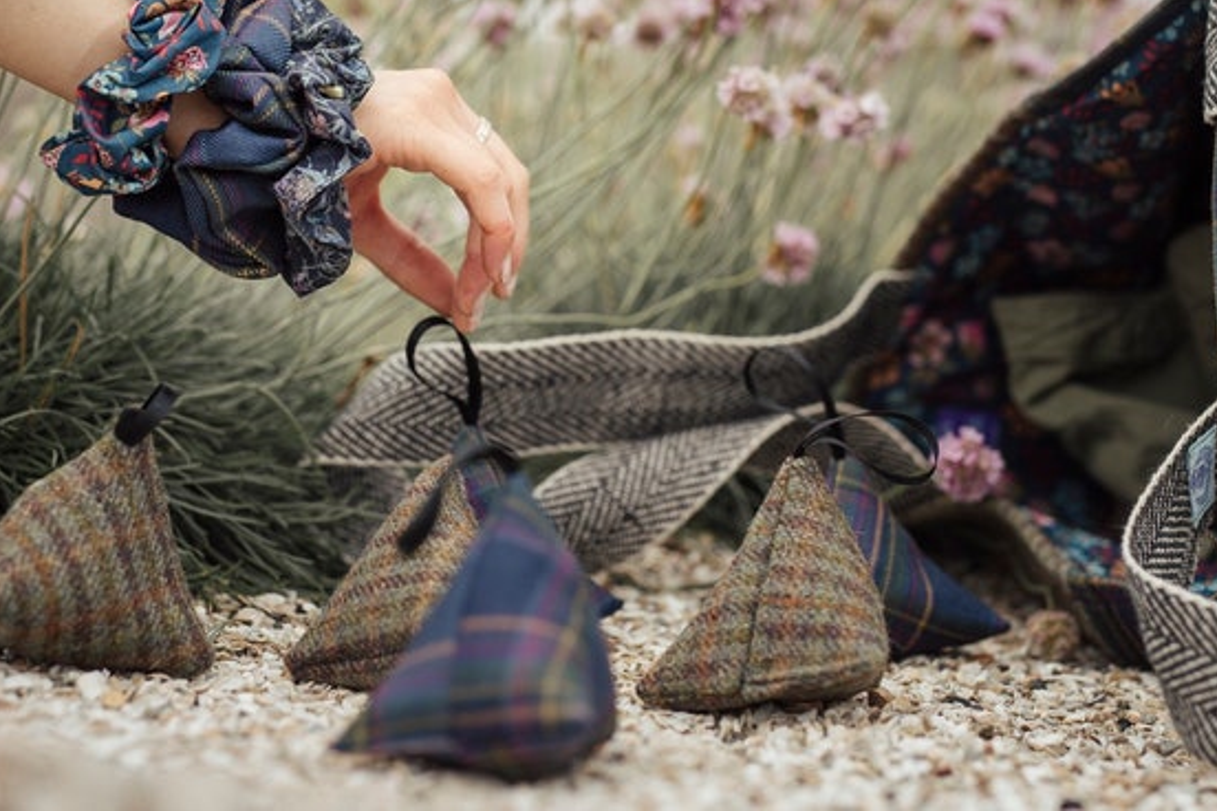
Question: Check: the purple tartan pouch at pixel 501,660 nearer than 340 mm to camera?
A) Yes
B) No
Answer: B

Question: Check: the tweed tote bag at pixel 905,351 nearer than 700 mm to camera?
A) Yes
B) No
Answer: B

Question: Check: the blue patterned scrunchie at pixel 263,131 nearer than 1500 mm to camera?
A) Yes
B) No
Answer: A

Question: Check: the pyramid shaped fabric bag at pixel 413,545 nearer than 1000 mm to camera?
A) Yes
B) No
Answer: A

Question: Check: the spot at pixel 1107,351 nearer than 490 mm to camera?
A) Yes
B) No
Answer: B

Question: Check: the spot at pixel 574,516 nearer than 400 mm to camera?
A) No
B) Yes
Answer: A

